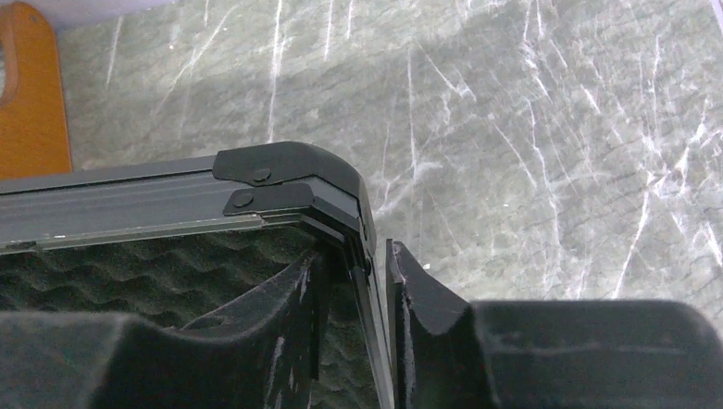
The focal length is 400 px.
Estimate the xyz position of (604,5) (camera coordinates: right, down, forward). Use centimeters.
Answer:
(19.5, -16.0, 31.1)

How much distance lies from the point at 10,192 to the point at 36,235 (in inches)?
1.37

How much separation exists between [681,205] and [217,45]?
1.278 ft

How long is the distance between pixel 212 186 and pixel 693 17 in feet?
1.25

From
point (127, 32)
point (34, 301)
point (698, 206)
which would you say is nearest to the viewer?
point (34, 301)

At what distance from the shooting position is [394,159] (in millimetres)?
315

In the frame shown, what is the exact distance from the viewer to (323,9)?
337 mm

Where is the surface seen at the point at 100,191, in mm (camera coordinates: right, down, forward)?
(-85, -4, 132)

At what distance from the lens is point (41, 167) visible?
315mm

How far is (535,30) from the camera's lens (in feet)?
1.03

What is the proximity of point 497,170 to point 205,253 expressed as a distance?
0.752 feet

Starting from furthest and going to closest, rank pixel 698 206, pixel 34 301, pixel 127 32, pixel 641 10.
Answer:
pixel 127 32 > pixel 641 10 > pixel 698 206 > pixel 34 301

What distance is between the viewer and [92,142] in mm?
345

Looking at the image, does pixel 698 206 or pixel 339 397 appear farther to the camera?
pixel 698 206

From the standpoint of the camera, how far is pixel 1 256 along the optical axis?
0.492 feet

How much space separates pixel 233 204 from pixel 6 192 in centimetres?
8.8

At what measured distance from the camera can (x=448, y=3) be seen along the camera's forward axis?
1.068ft

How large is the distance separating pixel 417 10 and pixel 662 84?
7.91 inches

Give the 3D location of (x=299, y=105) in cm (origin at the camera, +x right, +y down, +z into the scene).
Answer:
(-5.1, -8.1, 32.9)

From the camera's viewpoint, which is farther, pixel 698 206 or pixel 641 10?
pixel 641 10

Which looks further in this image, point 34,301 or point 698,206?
point 698,206

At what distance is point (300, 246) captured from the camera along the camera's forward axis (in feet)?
0.46

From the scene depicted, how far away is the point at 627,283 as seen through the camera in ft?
0.94
